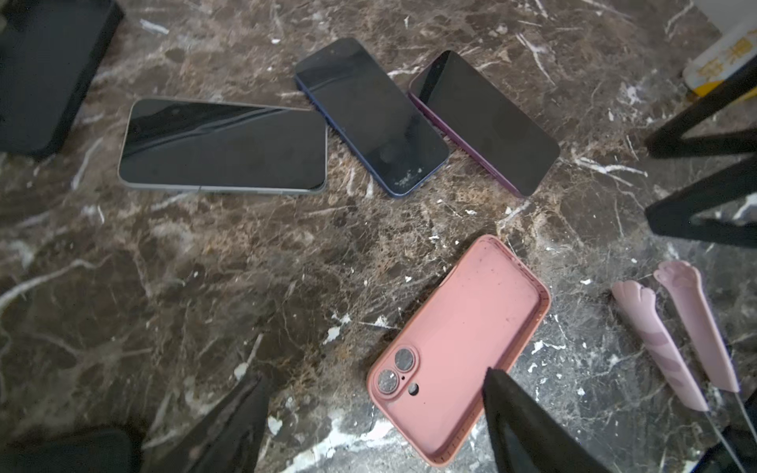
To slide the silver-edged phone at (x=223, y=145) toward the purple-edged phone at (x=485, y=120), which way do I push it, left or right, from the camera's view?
right
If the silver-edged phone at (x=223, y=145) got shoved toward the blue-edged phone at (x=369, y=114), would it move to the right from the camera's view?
yes
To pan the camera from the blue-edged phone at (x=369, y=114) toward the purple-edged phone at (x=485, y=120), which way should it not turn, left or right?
left
